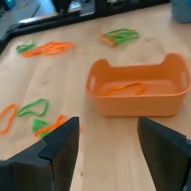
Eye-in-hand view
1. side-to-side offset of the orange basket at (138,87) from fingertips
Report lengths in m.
Probably 0.072 m right.
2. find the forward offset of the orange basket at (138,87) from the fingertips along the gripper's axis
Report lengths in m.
Looks like 0.213 m.
